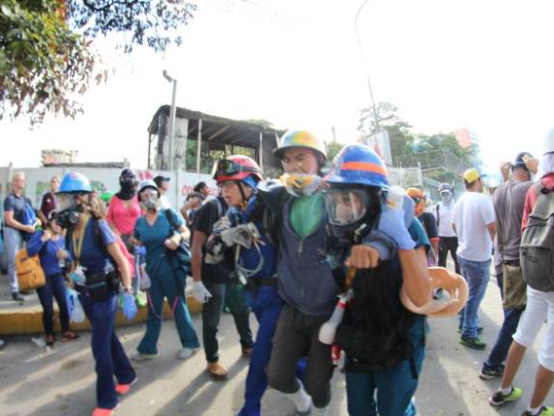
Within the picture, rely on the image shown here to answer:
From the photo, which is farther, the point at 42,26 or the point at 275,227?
the point at 42,26

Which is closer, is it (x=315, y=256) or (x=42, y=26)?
(x=315, y=256)

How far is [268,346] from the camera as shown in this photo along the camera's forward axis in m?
2.31

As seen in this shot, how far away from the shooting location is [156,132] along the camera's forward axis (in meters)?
16.2

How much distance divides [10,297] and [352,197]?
6.48m

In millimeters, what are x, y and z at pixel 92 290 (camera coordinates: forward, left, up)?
(2633, 1360, -611)

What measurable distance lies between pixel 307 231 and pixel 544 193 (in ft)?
5.62

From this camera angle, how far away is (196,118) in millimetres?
13755

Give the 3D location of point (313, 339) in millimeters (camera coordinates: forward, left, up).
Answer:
(2017, -205, -746)

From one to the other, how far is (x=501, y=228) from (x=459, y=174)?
4116 cm

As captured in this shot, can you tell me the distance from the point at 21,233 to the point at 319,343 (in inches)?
232

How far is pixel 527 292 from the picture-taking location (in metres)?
2.74

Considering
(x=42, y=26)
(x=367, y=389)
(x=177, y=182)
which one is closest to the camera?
(x=367, y=389)

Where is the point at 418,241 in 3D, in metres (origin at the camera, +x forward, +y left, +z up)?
(1.74, -0.69, -0.16)

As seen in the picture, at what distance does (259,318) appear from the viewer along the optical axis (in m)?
2.47

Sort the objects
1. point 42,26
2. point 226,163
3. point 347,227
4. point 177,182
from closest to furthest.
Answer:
point 347,227, point 226,163, point 42,26, point 177,182

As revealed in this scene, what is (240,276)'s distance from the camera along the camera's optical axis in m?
2.44

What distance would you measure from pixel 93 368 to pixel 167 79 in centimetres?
1107

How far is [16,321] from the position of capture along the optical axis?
14.2 feet

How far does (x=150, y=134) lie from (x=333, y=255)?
16.7 metres

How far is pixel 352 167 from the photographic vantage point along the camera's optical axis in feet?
5.15

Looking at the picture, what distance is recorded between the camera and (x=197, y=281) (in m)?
3.15

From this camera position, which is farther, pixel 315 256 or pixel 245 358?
pixel 245 358
